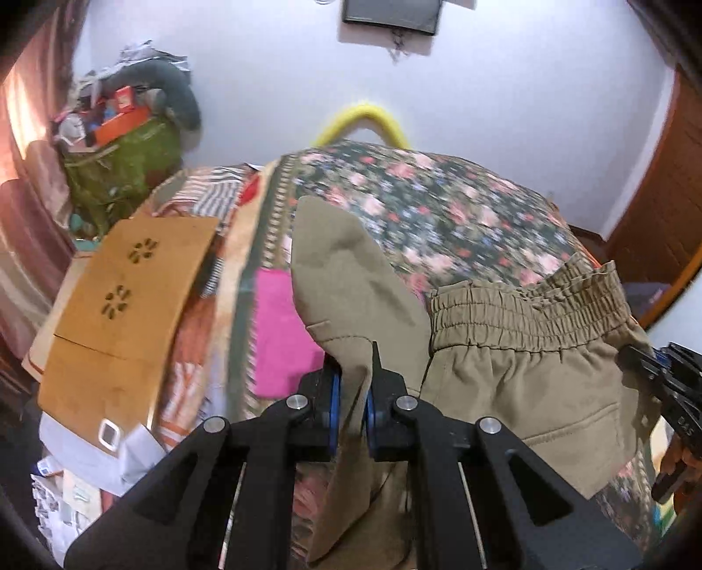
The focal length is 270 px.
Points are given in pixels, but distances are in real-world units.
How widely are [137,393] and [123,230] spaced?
434 millimetres

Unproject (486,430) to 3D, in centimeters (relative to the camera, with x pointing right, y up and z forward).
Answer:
(3.8, -4.2, 6.2)

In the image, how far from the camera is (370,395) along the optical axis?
0.084 metres

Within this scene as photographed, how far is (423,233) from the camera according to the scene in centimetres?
51.1

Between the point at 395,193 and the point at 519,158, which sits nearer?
the point at 395,193

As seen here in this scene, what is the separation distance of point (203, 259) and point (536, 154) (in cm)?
171.8

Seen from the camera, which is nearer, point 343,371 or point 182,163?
point 343,371

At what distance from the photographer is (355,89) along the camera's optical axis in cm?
101.5

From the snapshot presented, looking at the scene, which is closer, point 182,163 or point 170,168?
point 170,168

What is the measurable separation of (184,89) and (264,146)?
1.813ft

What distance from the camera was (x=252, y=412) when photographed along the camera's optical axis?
0.276 metres

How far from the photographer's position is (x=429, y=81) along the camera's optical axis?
963mm

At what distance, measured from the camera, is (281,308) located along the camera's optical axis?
0.354m

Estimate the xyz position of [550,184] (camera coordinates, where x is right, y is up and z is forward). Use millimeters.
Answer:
(1306, 650, 1332)

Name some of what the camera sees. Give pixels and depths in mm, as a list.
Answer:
- floral bedspread (438, 210): 529 mm

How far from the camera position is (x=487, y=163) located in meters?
1.288

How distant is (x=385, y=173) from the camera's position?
544 mm

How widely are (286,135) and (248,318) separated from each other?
46.14 inches
